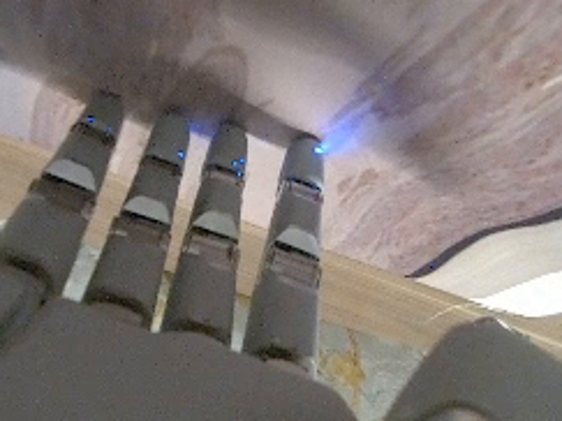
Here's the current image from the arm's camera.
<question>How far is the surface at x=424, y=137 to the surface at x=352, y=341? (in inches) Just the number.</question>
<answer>16.3</answer>
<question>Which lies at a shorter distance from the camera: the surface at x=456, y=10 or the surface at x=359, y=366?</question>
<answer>surface at x=456, y=10</answer>
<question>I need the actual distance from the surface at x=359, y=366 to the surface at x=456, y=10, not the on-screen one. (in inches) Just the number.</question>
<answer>18.0</answer>
